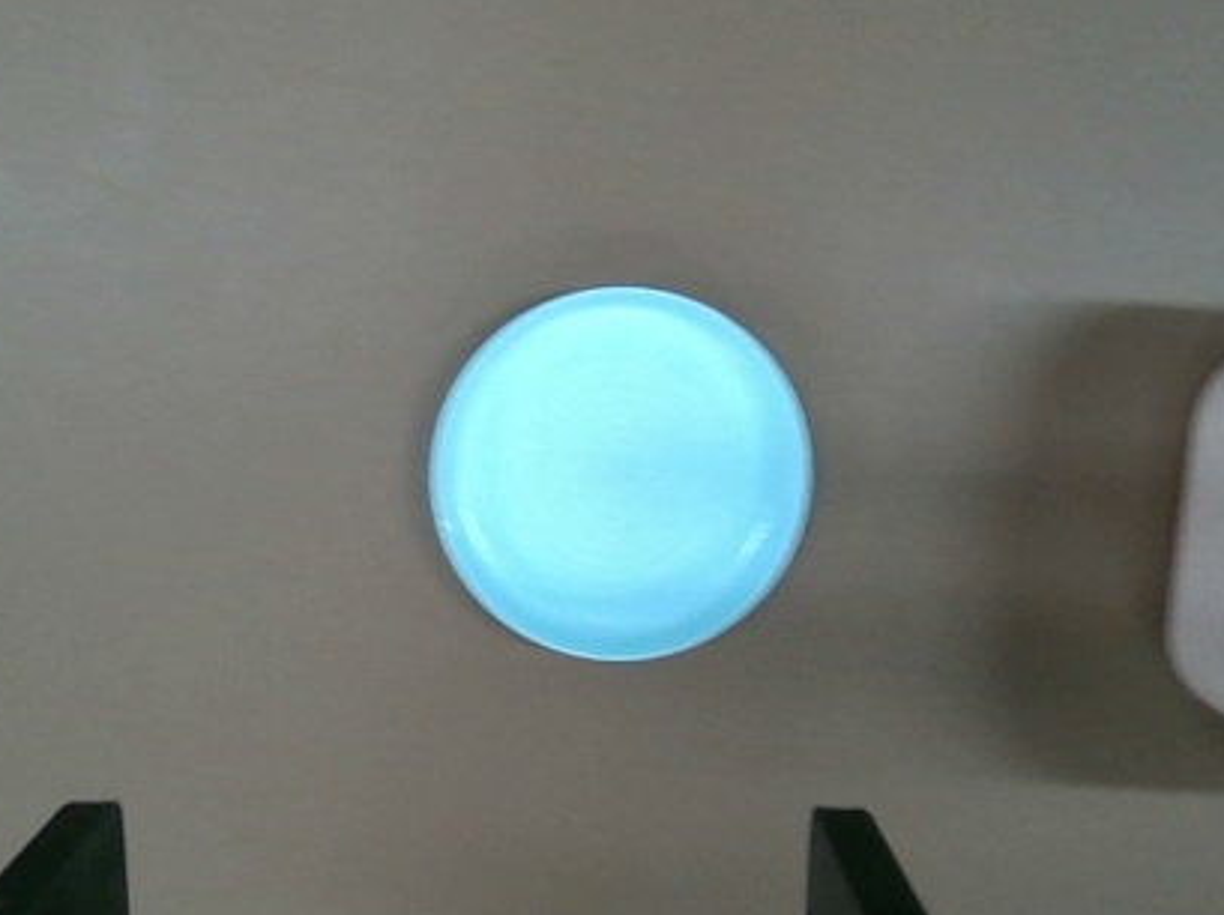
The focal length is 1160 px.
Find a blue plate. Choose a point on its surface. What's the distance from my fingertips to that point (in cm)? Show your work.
Where the fingertips would meet: at (466, 872), depth: about 16.4 cm
Blue plate: at (620, 453), depth: about 58.7 cm
Ahead = object depth - fingertip depth = 58.7 - 16.4 = 42.3 cm
Right of the fingertips: about 5.1 cm
Down from the fingertips: about -5.3 cm
Total distance = sqrt(ahead^2 + right^2 + down^2) = sqrt(42.3^2 + 5.1^2 + (-5.3)^2) = 42.9 cm
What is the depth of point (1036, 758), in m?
0.619
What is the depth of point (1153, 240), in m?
0.598
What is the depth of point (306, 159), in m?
0.568
